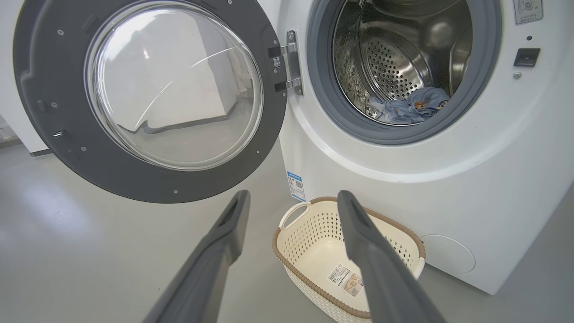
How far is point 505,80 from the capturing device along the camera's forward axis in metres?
0.275

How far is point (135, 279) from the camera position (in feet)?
1.993

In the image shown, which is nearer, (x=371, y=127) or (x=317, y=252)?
(x=371, y=127)

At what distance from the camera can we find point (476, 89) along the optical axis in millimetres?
300

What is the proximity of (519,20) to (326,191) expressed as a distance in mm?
488

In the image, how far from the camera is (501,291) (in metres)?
0.433

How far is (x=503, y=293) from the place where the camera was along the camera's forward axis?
0.429 m

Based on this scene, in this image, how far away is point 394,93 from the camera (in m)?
0.664

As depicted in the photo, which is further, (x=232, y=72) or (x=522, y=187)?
(x=232, y=72)

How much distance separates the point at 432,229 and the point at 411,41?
0.505m

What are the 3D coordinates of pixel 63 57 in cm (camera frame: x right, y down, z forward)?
(-31.9, -14.9, 29.8)

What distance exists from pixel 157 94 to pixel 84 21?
0.133 metres

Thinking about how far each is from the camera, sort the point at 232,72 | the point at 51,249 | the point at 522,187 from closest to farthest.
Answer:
the point at 522,187, the point at 232,72, the point at 51,249

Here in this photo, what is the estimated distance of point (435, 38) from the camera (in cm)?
56.6

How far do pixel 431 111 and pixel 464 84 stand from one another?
180mm

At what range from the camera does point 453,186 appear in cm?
37.2

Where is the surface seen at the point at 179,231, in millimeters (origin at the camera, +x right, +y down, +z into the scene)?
(-367, 241, 747)

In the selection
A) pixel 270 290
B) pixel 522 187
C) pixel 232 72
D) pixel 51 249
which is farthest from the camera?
pixel 51 249

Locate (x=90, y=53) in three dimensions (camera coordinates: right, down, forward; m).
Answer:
(-0.290, -0.160, 0.312)

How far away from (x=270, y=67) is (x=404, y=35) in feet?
1.374

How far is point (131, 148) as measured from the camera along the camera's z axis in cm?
38.4

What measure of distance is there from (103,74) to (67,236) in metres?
0.850

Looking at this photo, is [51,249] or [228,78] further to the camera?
[51,249]
